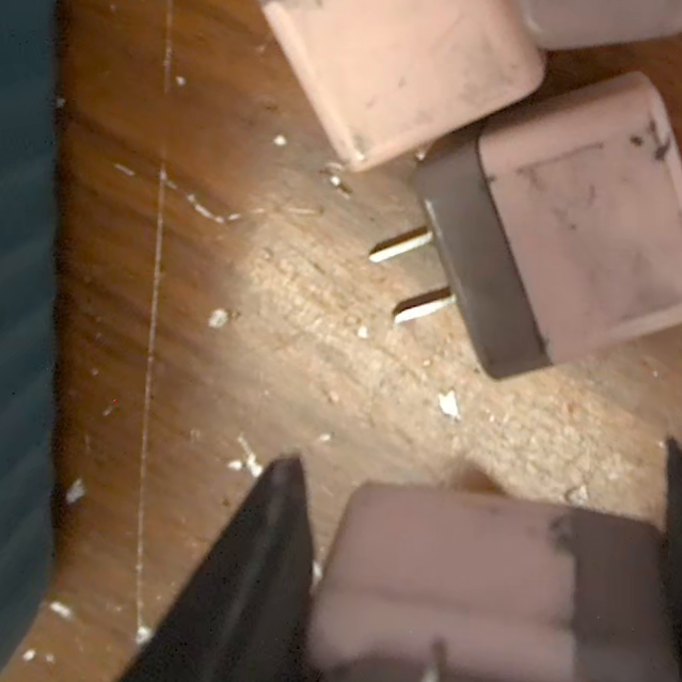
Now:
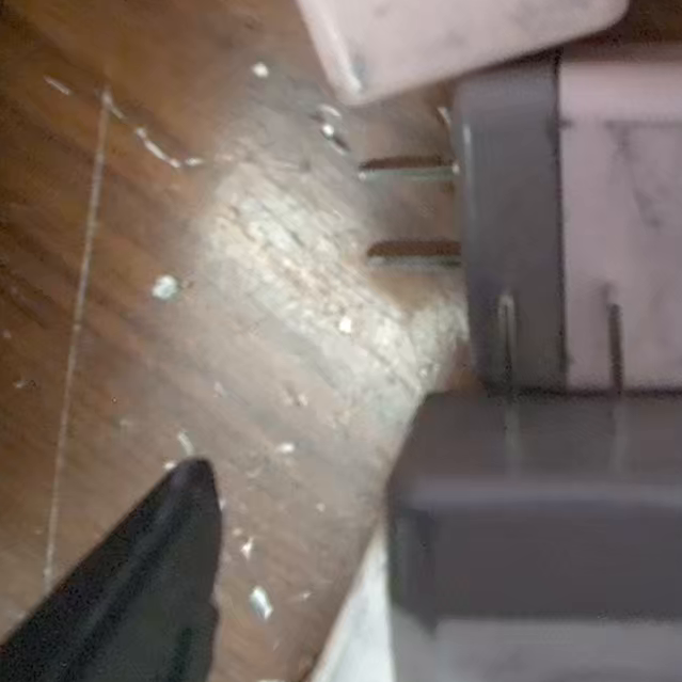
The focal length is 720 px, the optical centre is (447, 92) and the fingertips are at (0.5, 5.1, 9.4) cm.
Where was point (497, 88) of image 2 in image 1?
[442, 165]
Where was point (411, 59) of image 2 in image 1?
[395, 134]
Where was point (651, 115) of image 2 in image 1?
[546, 155]
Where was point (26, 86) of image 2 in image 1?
[99, 172]
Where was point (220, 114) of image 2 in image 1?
[251, 178]
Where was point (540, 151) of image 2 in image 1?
[480, 201]
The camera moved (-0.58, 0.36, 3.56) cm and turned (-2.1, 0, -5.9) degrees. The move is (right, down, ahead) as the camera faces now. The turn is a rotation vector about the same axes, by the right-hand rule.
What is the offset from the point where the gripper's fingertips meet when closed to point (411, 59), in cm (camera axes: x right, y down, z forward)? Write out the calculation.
Match in image 1: (395, 134)
Lens distortion: small, but non-square pixels can throw off triangulation
Estimated depth ≈ 8.8 cm
Right of the camera = (x − centre x) × depth / focal length = (411 − 447) × 8.8 / 720 = -0.4 cm
Down from the camera = (y − centre y) × depth / focal length = (59 − 92) × 8.8 / 720 = -0.4 cm
From the fingertips = (right, down, depth) − fingertips = (-0.4, -0.4, 8.8) − (0.5, 5.1, 9.4) = (-0.9, -5.5, -0.6) cm
Would closing now pinch that exact spot? no
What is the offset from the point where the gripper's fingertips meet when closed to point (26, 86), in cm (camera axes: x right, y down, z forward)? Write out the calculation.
Match in image 1: (99, 172)
Lens distortion: small
Corrected for the turn = (99, 172) rotated by (2.1, 0, 5.9) degrees = (95, 109)
Shift in x = 95 − 26 = 69 px
Pixels from centre = 95 − 447 = -352 px
Depth = (focal length × move right − pixels from centre × move ahead) / shift = (720 × (-0.58) − (-352) × 3.56) / 69 = (-417.6 − (-1253.12)) / 69 = 835.52 / 69 = 12.1 cm
Right of the camera = (x − centre x) × depth / focal length = (26 − 447) × 12.1 / 720 = -7.1 cm
Down from the camera = (y − centre y) × depth / focal length = (86 − 92) × 12.1 / 720 = -0.1 cm
From the fingertips = (right, down, depth) − fingertips = (-7.1, -0.1, 12.1) − (0.5, 5.1, 9.4) = (-7.6, -5.2, 2.7) cm
Would closing now pinch that exact spot? no
